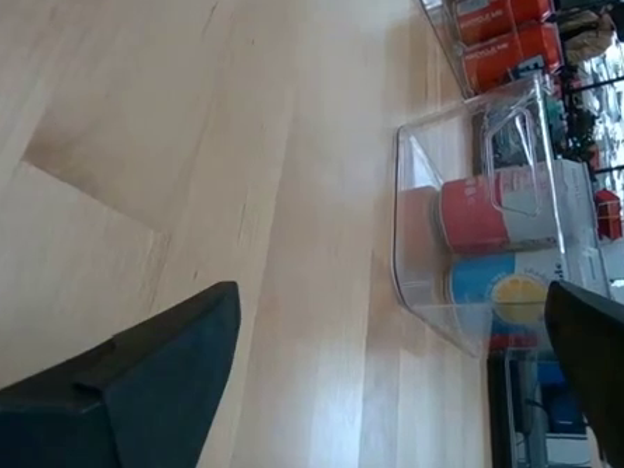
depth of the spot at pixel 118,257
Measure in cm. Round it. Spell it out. Thirteen centimetres.
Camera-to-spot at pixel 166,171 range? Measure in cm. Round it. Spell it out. Fifteen centimetres.
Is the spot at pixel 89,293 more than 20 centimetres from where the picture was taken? No.
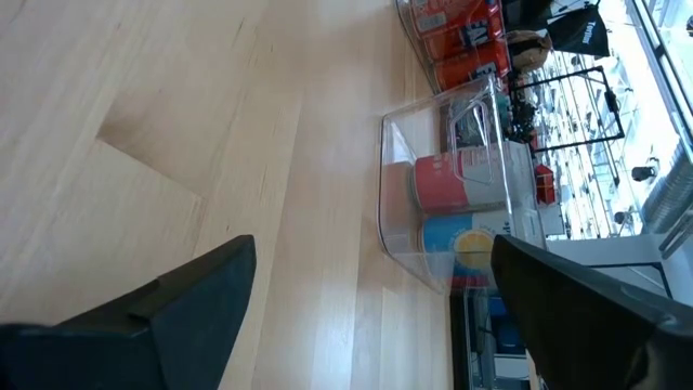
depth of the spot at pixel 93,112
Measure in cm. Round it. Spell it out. Eleven centimetres.
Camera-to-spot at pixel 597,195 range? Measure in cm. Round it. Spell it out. Three hundred forty-three centimetres.
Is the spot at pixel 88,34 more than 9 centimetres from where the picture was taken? Yes.
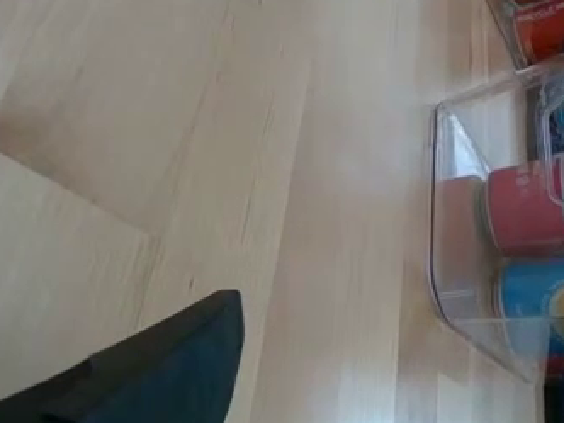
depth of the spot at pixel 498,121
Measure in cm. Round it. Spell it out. Thirty-eight centimetres.
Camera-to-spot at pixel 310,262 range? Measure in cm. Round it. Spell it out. Twenty-one centimetres.
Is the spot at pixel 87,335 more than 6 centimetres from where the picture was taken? Yes.
